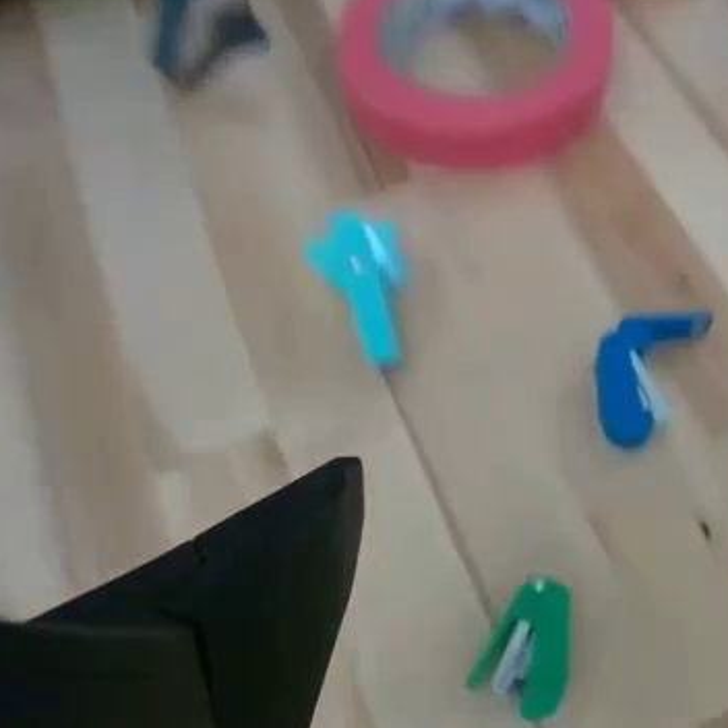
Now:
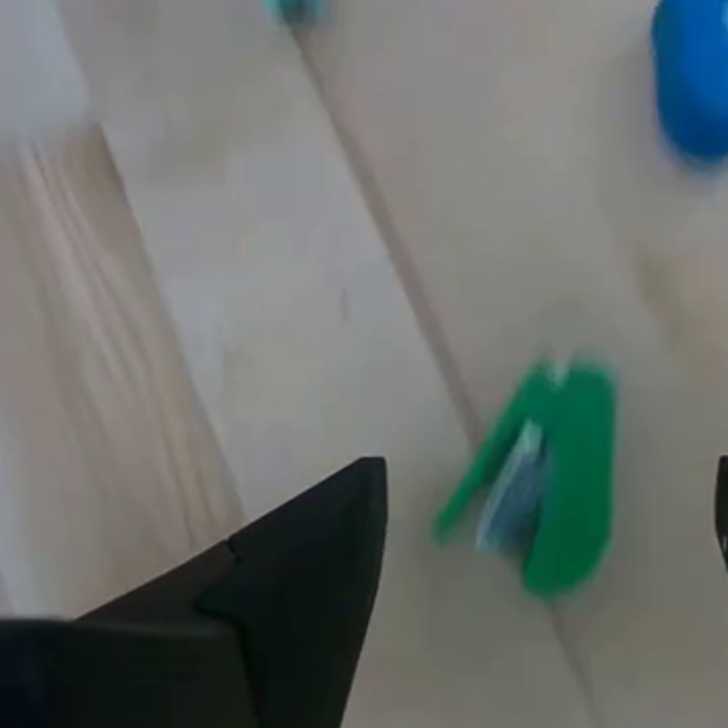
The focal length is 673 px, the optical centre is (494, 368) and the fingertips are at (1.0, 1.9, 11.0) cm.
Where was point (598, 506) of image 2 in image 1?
[565, 664]
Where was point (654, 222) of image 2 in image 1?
[598, 487]
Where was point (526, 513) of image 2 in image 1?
[522, 668]
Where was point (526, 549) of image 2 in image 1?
[522, 691]
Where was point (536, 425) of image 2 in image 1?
[527, 615]
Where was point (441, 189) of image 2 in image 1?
[471, 467]
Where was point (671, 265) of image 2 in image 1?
[607, 513]
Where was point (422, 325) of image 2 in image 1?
[460, 552]
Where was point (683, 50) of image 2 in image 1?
[609, 386]
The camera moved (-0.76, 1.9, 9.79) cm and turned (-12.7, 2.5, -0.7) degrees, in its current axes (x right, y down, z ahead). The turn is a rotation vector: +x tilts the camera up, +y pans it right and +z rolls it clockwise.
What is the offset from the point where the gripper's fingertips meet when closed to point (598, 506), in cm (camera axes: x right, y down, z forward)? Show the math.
Match in image 1: (565, 664)
Lens distortion: small
Without the rotation = (565, 664) rotated by (12.7, -2.5, 0.7) degrees = (529, 499)
Disparity in x = 529 - 598 = -69 px
Pixels from centre = 529 - 494 = 35 px
Depth = (focal length * move right - pixels from centre * move ahead) / disparity = (673 * (-0.76) - 35 * 9.79) / (-69) = (-511.48 - 342.65) / (-69) = -854.13 / (-69) = 12.4 cm
Right of the camera = (x - centre x) * depth / focal length = (598 - 494) * 12.4 / 673 = 1.9 cm
Down from the camera = (y - centre y) * depth / focal length = (506 - 368) * 12.4 / 673 = 2.5 cm
From the fingertips = (right, down, depth) - fingertips = (1.9, 2.5, 12.4) - (1.0, 1.9, 11.0) = (0.9, 0.6, 1.4) cm
Between the fingers? maybe
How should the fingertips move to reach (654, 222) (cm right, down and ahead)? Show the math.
Match in image 1: (598, 487)
Lens distortion: small
Without the rotation = (598, 487) rotated by (12.7, -2.5, 0.7) degrees = (566, 337)
Disparity in y = 337 - 222 = 115 px
Pixels from centre = 337 - 368 = -31 px
Depth = (focal length * move down - pixels from centre * move ahead) / disparity = (673 * 1.9 - (-31) * 9.79) / 115 = (1278.7 - (-303.49)) / 115 = 1582.19 / 115 = 13.8 cm
Right of the camera = (x - centre x) * depth / focal length = (654 - 494) * 13.8 / 673 = 3.3 cm
Down from the camera = (y - centre y) * depth / focal length = (222 - 368) * 13.8 / 673 = -3.0 cm
From the fingertips = (right, down, depth) - fingertips = (3.3, -3.0, 13.8) - (1.0, 1.9, 11.0) = (2.3, -4.9, 2.8) cm
Between the fingers? no
